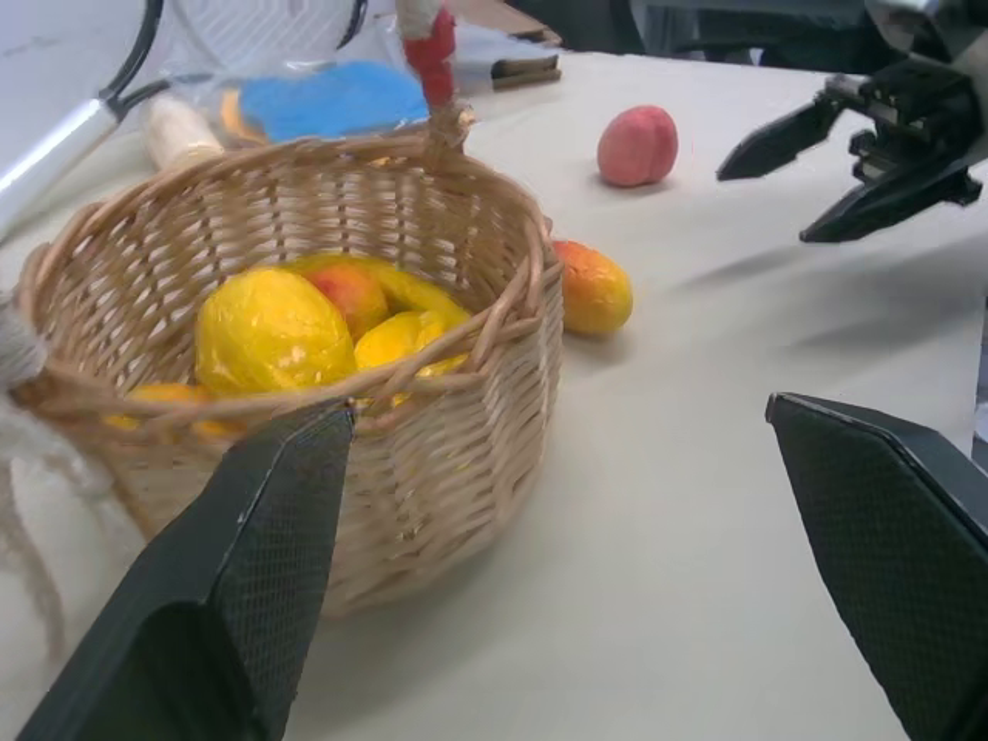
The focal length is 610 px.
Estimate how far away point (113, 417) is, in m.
0.17
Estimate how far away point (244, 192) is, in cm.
29.6
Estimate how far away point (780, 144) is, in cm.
33.8
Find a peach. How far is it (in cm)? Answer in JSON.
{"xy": [639, 142], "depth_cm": 46.9}
